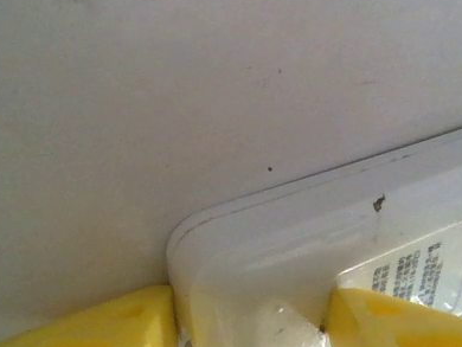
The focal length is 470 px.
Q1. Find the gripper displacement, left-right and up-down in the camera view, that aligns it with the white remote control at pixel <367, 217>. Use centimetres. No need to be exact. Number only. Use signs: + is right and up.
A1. (2, 2)

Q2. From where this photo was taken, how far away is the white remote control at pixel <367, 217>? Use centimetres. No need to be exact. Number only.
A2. 9

